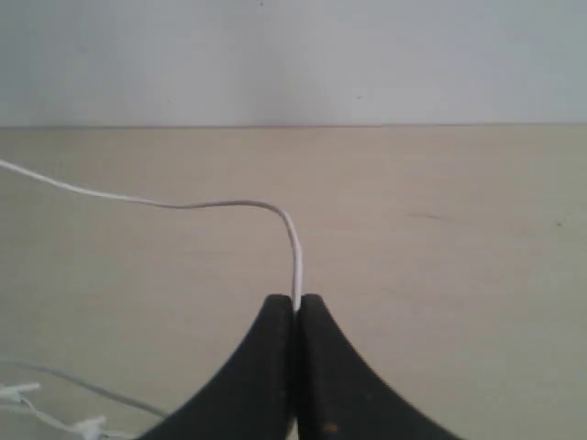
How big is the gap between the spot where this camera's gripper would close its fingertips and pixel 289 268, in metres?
0.32

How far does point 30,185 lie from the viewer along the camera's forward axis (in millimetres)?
586

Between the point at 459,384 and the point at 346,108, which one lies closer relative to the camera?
the point at 459,384

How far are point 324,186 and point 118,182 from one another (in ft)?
0.84

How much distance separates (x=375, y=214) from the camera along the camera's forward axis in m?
0.47

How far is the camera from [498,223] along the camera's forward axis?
17.25 inches

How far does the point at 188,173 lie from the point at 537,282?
0.39 meters

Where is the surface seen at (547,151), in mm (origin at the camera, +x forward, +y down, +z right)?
(487, -54, 272)

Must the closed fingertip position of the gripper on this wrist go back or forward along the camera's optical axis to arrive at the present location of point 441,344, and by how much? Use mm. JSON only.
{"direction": "forward", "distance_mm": 251}

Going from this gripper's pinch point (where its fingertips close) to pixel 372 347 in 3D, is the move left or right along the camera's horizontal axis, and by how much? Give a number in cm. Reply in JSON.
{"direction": "right", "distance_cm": 6.8}

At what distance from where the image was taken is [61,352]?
1.380 ft

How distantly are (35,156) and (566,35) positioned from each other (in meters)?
0.64

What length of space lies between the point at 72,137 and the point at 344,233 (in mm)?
423

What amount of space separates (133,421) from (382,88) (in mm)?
401

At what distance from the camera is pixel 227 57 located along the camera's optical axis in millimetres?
508

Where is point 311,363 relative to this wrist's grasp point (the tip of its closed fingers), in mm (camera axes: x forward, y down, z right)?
(-36, -2, 4)

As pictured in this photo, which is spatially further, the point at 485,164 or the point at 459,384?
the point at 485,164

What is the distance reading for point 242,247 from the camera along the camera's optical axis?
46.8 cm

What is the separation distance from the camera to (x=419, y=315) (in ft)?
1.28

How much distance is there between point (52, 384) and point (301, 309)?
0.39 metres

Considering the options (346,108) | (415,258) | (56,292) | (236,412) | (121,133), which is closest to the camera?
(236,412)

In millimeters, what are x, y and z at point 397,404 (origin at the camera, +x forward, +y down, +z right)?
(70, 31, 16)

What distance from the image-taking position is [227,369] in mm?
81

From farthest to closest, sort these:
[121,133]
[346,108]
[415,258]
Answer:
[121,133] → [346,108] → [415,258]

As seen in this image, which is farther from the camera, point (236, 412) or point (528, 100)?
point (528, 100)

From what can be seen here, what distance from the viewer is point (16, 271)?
0.49m

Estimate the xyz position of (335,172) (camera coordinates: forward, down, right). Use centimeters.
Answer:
(51.6, -3.4, 4.9)
